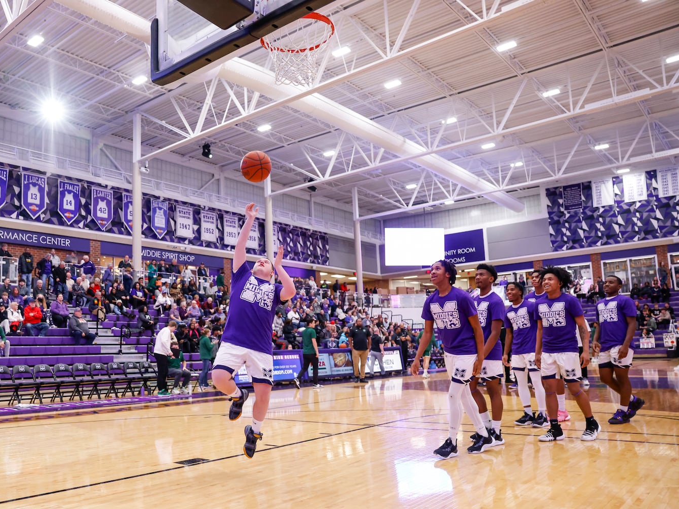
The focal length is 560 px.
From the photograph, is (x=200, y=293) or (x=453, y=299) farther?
(x=200, y=293)

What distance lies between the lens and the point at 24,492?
154 inches

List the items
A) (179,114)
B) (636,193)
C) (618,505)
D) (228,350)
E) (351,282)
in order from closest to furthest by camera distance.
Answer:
(618,505)
(228,350)
(179,114)
(636,193)
(351,282)

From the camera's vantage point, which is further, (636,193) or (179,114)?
(636,193)

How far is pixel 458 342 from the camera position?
5.21 meters

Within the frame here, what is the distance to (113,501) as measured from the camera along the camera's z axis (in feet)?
12.0

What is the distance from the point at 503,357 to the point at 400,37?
845 cm

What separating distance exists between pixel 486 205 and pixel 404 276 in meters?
7.22

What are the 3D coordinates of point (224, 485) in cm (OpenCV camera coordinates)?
(-83, 167, 406)

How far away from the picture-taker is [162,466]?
188 inches

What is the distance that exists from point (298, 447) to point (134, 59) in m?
15.6

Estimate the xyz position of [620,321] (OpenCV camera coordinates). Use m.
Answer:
(3.39, 0.81, 6.80)

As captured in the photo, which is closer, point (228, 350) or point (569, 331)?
point (228, 350)

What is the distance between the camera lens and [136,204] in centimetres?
1990

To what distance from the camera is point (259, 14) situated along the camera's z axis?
5.54 meters

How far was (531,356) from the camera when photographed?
6.56m

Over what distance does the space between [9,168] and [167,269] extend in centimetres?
649

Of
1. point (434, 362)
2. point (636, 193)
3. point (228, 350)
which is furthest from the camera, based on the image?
point (636, 193)

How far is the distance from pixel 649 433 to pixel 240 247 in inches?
178

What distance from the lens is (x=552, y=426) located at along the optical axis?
562cm

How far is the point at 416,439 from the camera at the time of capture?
235 inches

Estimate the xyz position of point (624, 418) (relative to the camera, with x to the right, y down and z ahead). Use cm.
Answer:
(328, 189, 649)

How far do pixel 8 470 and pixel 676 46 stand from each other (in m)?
20.8
